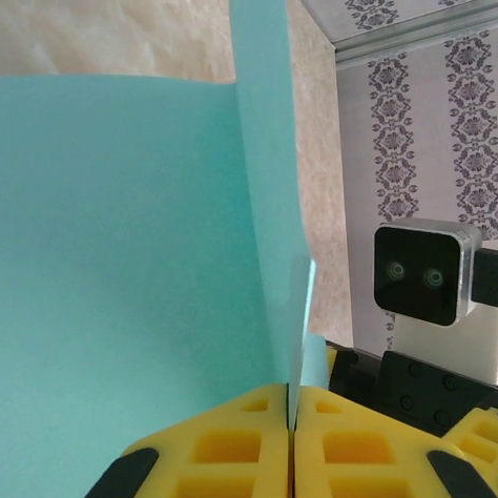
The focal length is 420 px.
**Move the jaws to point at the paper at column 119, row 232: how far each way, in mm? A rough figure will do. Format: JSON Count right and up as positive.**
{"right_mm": -73, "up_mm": 5}

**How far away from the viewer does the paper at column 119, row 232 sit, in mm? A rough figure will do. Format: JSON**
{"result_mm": 173}

